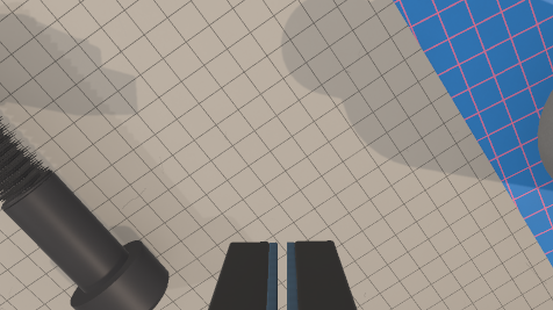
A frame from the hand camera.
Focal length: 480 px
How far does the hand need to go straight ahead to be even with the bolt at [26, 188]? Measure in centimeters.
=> 6.7 centimeters or so.
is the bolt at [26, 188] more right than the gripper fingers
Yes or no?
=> no
